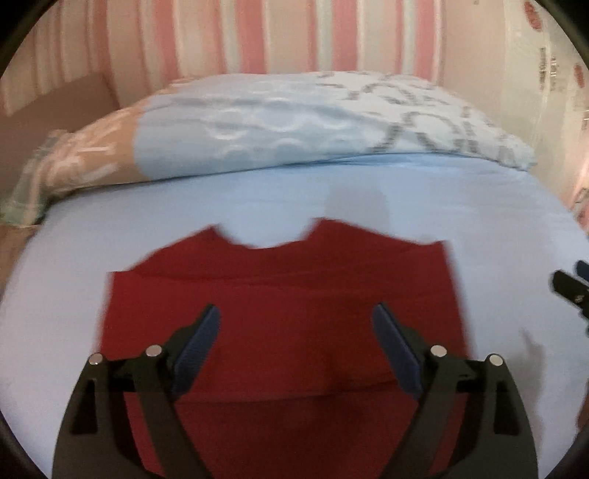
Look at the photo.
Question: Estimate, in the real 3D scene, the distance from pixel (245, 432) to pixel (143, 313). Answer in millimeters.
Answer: 172

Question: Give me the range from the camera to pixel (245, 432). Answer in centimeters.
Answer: 13.4

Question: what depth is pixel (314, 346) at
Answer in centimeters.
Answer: 18.9

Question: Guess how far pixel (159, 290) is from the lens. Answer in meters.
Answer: 0.234

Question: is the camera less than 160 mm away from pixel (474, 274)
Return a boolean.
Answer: False

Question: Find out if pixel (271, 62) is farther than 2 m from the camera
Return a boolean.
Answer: False

